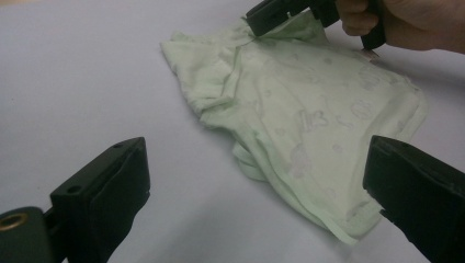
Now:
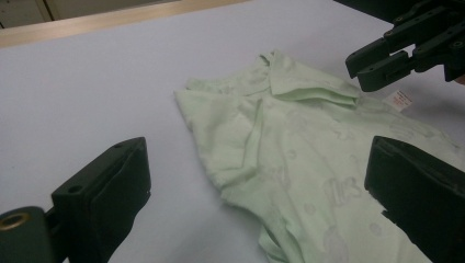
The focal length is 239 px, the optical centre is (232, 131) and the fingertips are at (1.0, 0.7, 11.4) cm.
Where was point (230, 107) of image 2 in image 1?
[212, 55]
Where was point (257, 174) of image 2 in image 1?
[234, 105]
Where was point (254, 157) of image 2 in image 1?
[232, 92]
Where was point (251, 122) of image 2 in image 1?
[231, 66]
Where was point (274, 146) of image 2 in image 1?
[251, 85]
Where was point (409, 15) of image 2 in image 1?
out of view
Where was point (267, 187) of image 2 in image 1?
[241, 113]
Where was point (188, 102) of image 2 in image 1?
[172, 50]
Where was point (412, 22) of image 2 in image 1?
out of view
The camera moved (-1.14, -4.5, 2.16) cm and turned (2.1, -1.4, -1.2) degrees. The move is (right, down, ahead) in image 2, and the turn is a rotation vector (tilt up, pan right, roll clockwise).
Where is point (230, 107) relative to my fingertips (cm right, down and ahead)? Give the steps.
Match in image 1: (212, 55)
Lens distortion: small
With the camera's turn undone = (212, 55) rotated by (-2.1, 1.4, 1.2) degrees = (220, 64)
Shift in y = 64 - 107 = -43 px
Pixels from centre = 64 - 131 = -67 px
Depth = (focal length * move down - pixels from centre * move ahead) / shift = (239 * (-4.5) - (-67) * 2.16) / (-43) = (-1075.5 - (-144.72)) / (-43) = -930.78 / (-43) = 21.6 cm
Right of the camera = (x - centre x) * depth / focal length = (230 - 232) * 21.6 / 239 = -0.2 cm
Down from the camera = (y - centre y) * depth / focal length = (107 - 131) * 21.6 / 239 = -2.2 cm
Offset = (right, down, depth) - fingertips = (-0.2, -2.2, 21.6) - (1.0, 0.7, 11.4) = (-1.2, -2.9, 10.2) cm
Between the fingers? no
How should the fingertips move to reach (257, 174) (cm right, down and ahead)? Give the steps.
Match in image 1: (234, 105)
Lens distortion: small
With the camera's turn undone = (234, 105) rotated by (-2.1, 1.4, 1.2) degrees = (240, 114)
Shift in y = 114 - 174 = -60 px
Pixels from centre = 114 - 131 = -17 px
Depth = (focal length * move down - pixels from centre * move ahead) / shift = (239 * (-4.5) - (-17) * 2.16) / (-60) = (-1075.5 - (-36.72)) / (-60) = -1038.78 / (-60) = 17.3 cm
Right of the camera = (x - centre x) * depth / focal length = (257 - 232) * 17.3 / 239 = 1.8 cm
Down from the camera = (y - centre y) * depth / focal length = (174 - 131) * 17.3 / 239 = 3.1 cm
Offset = (right, down, depth) - fingertips = (1.8, 3.1, 17.3) - (1.0, 0.7, 11.4) = (0.8, 2.4, 5.9) cm
Between the fingers? no
